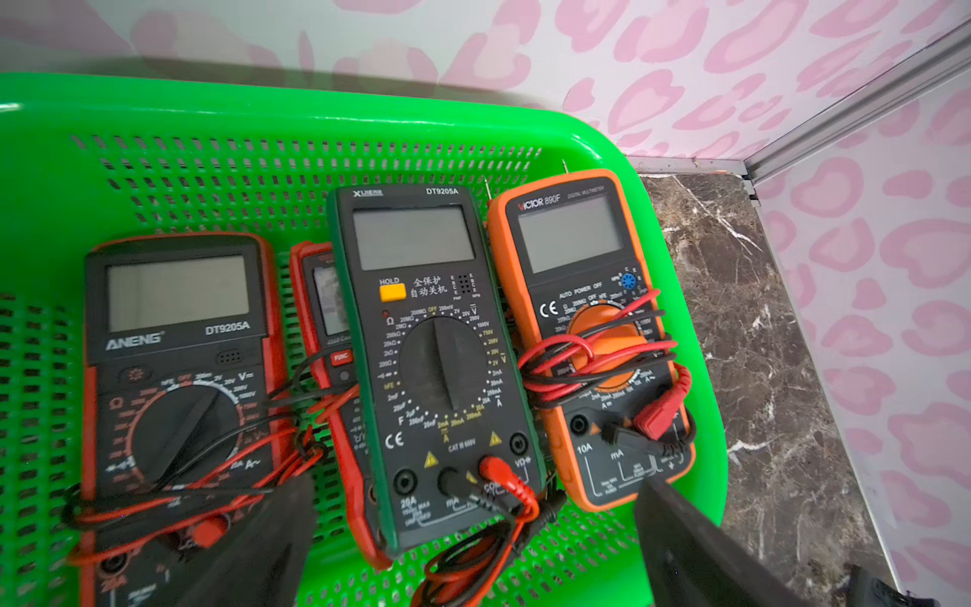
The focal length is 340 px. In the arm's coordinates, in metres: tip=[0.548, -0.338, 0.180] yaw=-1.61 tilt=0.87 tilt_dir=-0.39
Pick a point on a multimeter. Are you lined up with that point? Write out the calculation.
Multimeter: at (446, 412)
Going straight down, the gripper lands at: (423, 470)
Error right in the image ~ 0.011 m
Error up in the image ~ 0.022 m
Image right, in the arm's axes = (cos(yaw), sin(yaw)) = (cos(-1.61), sin(-1.61)) = (-0.039, -0.999)
Image up, in the arm's axes = (-sin(yaw), cos(yaw)) = (0.999, -0.039)
Move = error right * image right + error up * image up = 0.011 * (-0.039, -0.999) + 0.022 * (0.999, -0.039) = (0.022, -0.012) m
Goal = tip + move = (0.548, -0.338) + (0.022, -0.012) = (0.570, -0.350) m
Distance to move = sqrt(0.022**2 + (-0.012)**2) = 0.025 m
Lined up (within 0.02 m)? 0.025 >= 0.02, so no
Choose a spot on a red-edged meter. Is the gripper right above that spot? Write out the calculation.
Red-edged meter: at (183, 336)
Going straight down, the gripper lands at: (423, 470)
Error right in the image ~ -0.116 m
Error up in the image ~ 0.059 m
Image right, in the arm's axes = (cos(yaw), sin(yaw)) = (cos(-1.61), sin(-1.61)) = (-0.039, -0.999)
Image up, in the arm's axes = (-sin(yaw), cos(yaw)) = (0.999, -0.039)
Move = error right * image right + error up * image up = -0.116 * (-0.039, -0.999) + 0.059 * (0.999, -0.039) = (0.063, 0.114) m
Goal = tip + move = (0.548, -0.338) + (0.063, 0.114) = (0.611, -0.224) m
Distance to move = sqrt(0.063**2 + 0.114**2) = 0.130 m
Lined up (within 0.02 m)? 0.130 >= 0.02, so no
